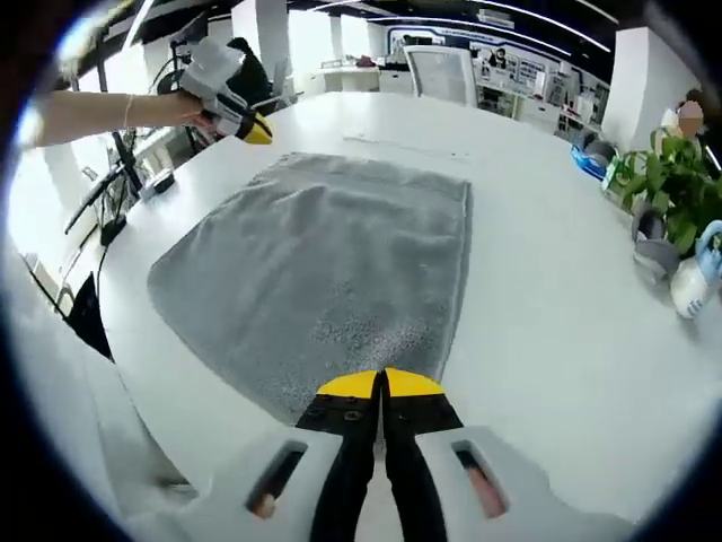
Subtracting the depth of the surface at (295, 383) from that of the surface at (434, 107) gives 52.8 centimeters.
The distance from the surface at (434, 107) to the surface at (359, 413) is 88.0 centimeters.
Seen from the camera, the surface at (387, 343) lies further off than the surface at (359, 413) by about 10.2 centimeters.
